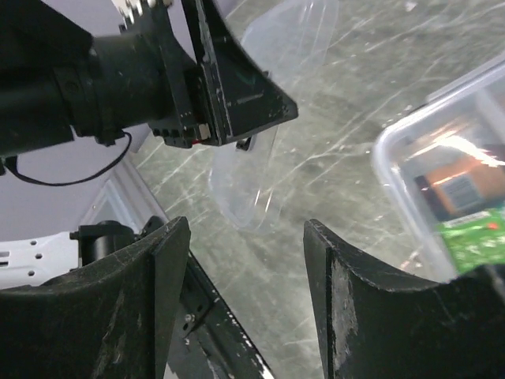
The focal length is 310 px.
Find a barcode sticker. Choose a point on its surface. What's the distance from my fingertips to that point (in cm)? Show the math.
Where the fingertips would meet: pixel (251, 222), depth ≈ 14.9 cm
Barcode sticker: pixel (463, 195), depth ≈ 24.8 cm
Forward = object depth - fingertip depth = 24.8 - 14.9 = 9.9 cm
Right of the fingertips ≈ 16.9 cm
Down from the fingertips ≈ -1.0 cm
Distance = √(forward² + right² + down²) = √(9.9² + 16.9² + (-1.0)²) = 19.6 cm
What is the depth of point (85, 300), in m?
0.07
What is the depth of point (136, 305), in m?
0.09
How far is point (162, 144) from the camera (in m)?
0.59
